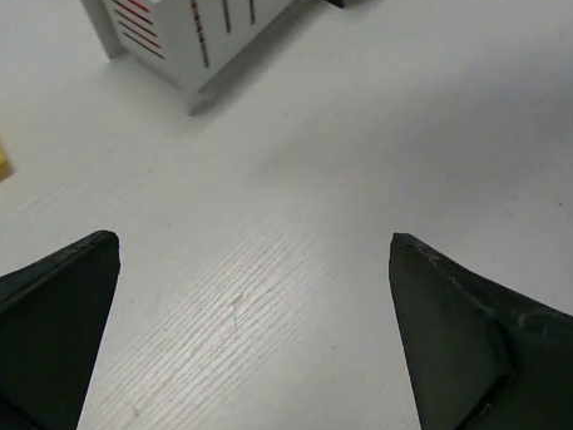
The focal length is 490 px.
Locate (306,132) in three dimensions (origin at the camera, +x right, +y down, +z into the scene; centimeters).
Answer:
(1.7, -7.3, 43.0)

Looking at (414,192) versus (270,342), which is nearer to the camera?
(270,342)

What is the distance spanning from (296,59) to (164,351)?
0.935 feet

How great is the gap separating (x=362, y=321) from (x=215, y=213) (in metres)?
0.14

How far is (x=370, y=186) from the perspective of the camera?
410 mm

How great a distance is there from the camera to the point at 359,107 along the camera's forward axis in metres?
0.44

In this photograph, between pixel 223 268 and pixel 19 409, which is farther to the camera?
pixel 223 268

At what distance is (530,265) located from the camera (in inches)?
15.08

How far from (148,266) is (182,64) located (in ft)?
0.53

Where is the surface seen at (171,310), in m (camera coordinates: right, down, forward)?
(-0.086, 0.071, 0.369)

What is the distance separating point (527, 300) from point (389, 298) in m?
0.28

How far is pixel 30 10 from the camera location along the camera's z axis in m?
0.49

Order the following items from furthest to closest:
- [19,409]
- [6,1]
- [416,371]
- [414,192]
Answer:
[6,1] > [414,192] > [416,371] > [19,409]

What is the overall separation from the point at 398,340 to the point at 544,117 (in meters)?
0.24

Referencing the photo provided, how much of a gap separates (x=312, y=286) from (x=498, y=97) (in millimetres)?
245

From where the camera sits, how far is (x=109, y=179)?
0.41 metres

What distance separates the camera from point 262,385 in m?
0.35

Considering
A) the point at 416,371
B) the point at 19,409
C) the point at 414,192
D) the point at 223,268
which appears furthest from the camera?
the point at 414,192

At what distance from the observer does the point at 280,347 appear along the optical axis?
35.8cm

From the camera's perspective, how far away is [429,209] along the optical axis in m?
0.40

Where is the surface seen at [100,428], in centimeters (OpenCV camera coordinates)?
(-12.6, 14.5, 33.7)

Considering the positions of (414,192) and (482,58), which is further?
(482,58)

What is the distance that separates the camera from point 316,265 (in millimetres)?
383
